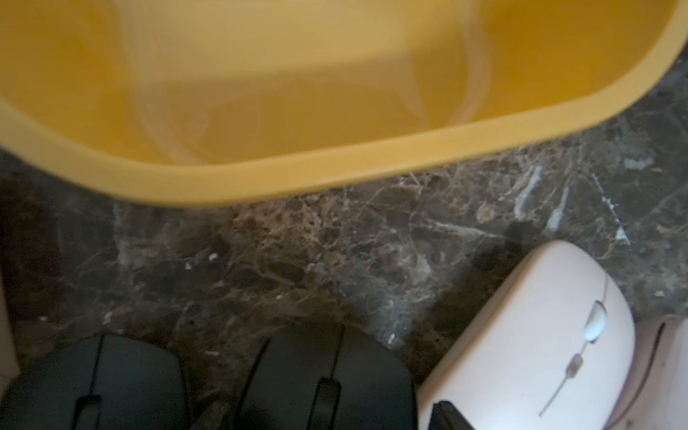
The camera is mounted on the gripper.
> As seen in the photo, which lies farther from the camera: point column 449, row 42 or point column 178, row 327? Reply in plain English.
My answer is point column 449, row 42.
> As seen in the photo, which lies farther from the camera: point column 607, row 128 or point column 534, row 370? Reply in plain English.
My answer is point column 607, row 128.
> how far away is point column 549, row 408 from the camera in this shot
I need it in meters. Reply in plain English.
Point column 549, row 408 sits about 0.103 m away.
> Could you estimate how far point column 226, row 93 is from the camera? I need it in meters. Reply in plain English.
Approximately 0.118 m.
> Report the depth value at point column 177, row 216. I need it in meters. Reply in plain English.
That's 0.112 m.
